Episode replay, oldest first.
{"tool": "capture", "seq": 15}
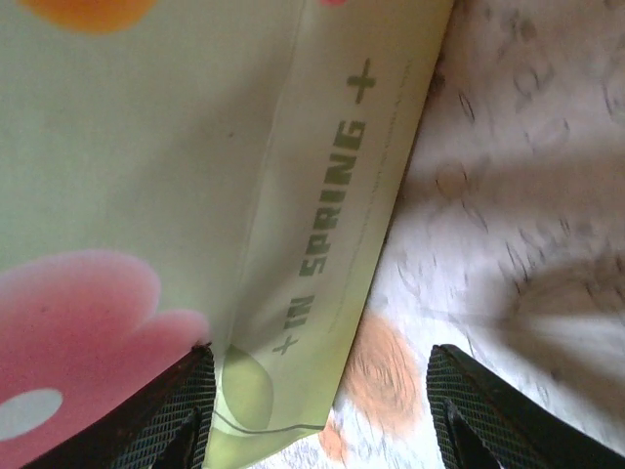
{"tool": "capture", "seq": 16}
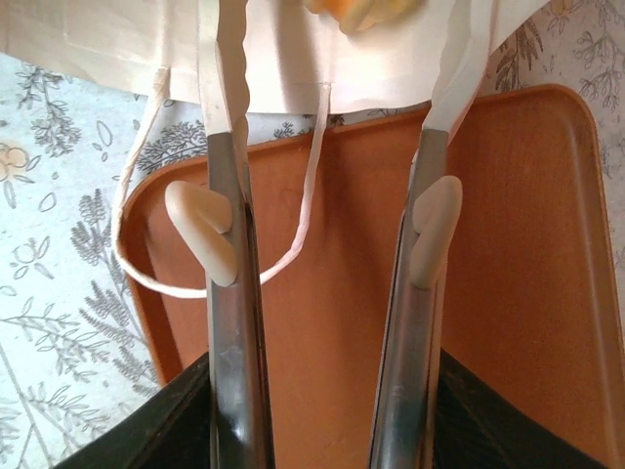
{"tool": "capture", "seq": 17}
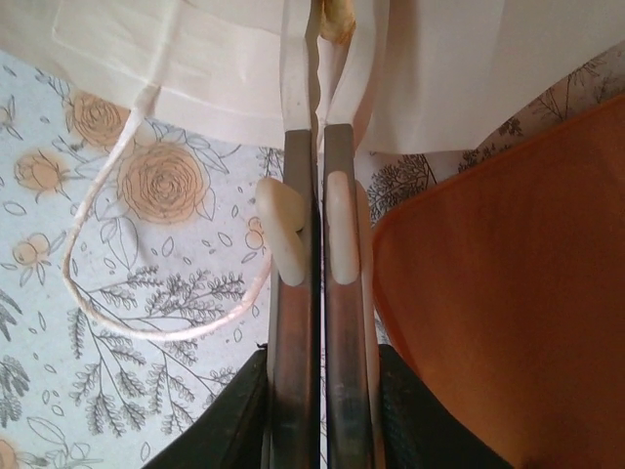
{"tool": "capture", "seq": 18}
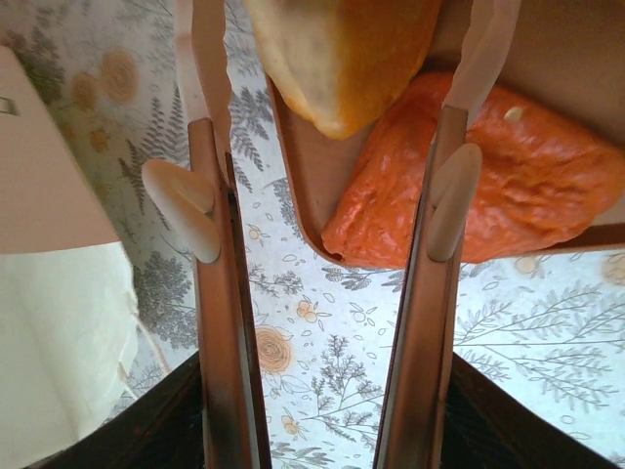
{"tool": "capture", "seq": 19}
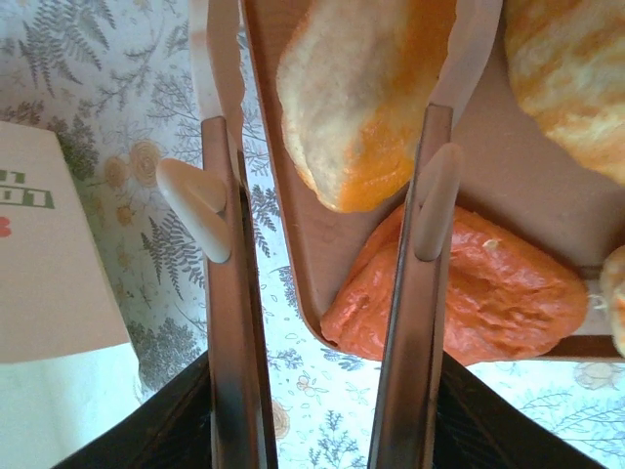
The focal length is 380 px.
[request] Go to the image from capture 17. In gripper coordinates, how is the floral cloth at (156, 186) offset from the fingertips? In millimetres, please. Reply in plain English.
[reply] Shift 78mm left, 12mm up and 103mm forward.
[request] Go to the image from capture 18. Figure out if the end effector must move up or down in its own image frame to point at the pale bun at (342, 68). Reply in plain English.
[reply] The gripper should go up.
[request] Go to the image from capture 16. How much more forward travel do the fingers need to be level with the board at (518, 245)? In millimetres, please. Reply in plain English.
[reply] 131mm forward.
